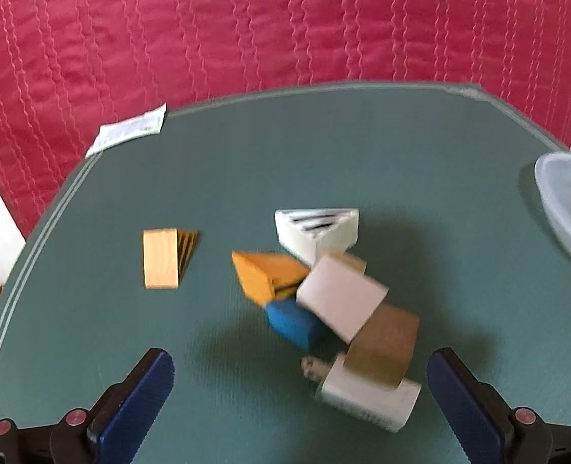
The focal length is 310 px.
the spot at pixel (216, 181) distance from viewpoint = 31 cm
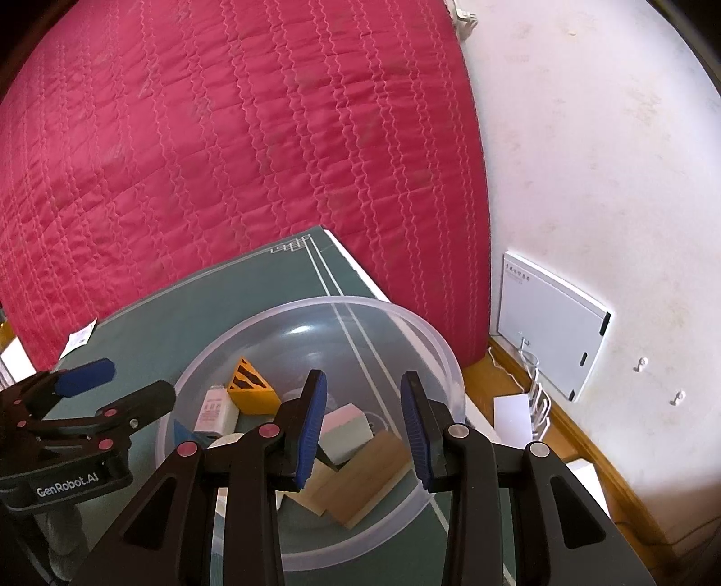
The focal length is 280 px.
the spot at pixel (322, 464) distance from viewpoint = 14 cm
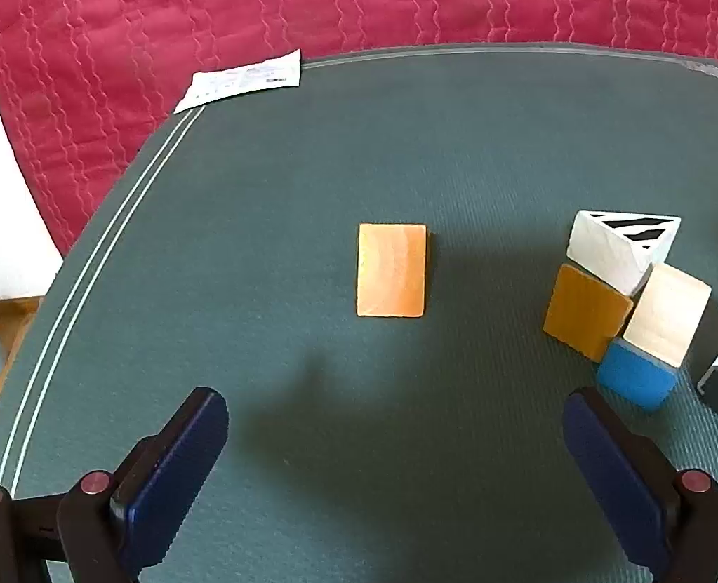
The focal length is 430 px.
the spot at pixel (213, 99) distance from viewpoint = 43 cm
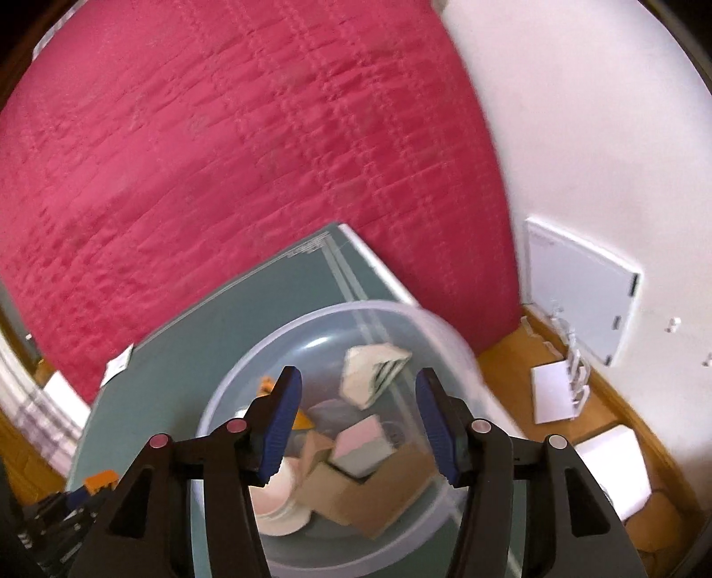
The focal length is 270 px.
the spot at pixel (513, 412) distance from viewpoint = 75 cm
